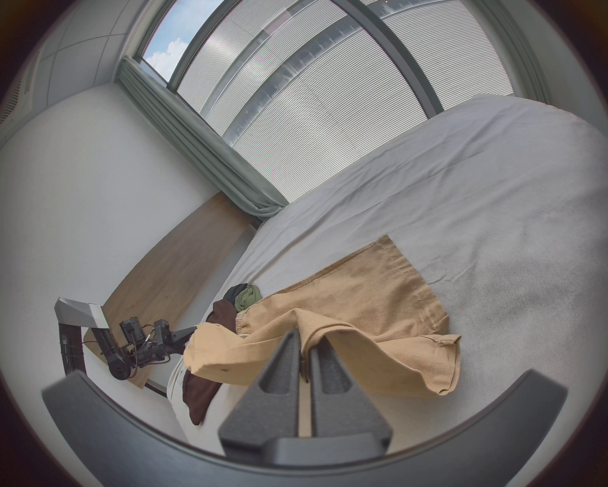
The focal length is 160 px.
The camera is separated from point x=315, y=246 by 20.7 in.
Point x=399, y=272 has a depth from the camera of 9.6 in.
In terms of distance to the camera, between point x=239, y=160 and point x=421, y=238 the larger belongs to point x=239, y=160.
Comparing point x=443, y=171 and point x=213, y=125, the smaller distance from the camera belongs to point x=443, y=171.
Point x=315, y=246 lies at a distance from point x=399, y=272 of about 12.1 in.
